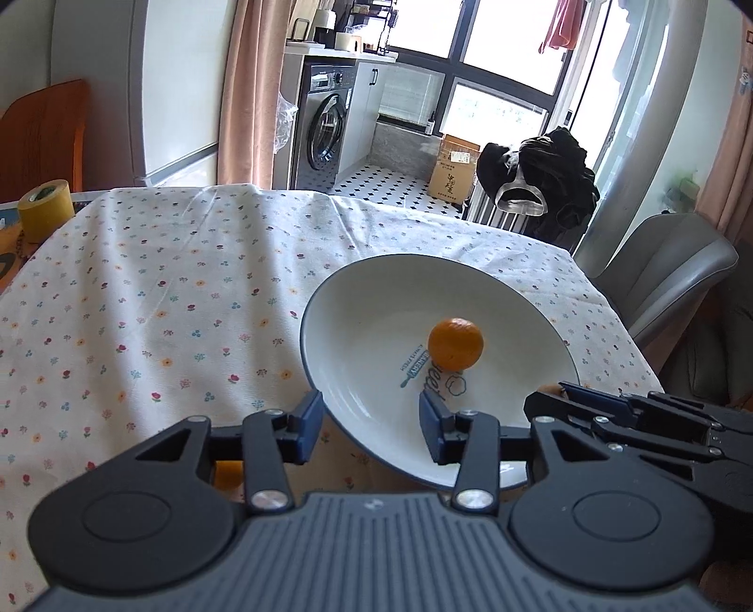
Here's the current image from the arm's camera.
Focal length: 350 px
Does the small orange at (x=456, y=341) come in narrower than 0.062 m?
A: No
B: Yes
B
the spot where the small orange at (x=456, y=341) is: what camera-relative move (left/right, up/down, forward/back) gets the white bowl at (x=367, y=324) there?
A: right by 0.063 m / down by 0.011 m / back by 0.024 m
B: left by 0.063 m / down by 0.011 m / back by 0.024 m
A
